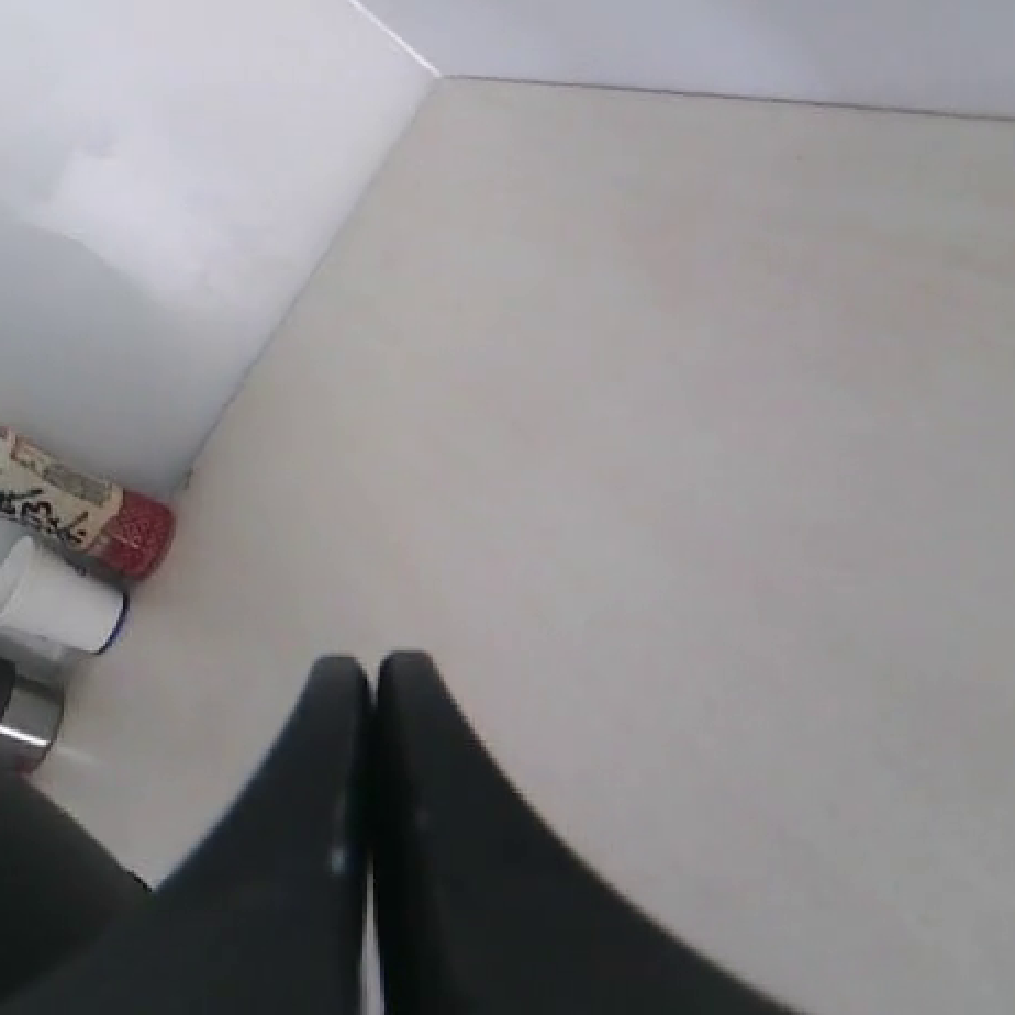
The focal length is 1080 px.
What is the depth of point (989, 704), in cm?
30.9
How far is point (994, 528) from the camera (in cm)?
33.3
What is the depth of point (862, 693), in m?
0.341
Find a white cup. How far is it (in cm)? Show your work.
Location: (51, 598)
Edge pixels: (37, 635), (77, 570)
Apparent size = √((77 - 37)² + (635 - 570)²) = 76 px
Actual size ≈ 5.9 cm
Distance from the camera = focal length × actual size / apparent size = 1080 × 5.9 / 76 = 83.8 cm
